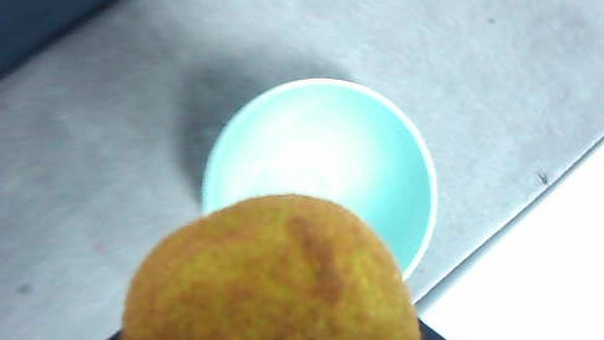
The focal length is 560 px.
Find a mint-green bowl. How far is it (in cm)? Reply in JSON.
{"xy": [321, 138], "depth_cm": 33.6}
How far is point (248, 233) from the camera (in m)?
0.092
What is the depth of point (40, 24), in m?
0.312
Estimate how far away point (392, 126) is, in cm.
30.0
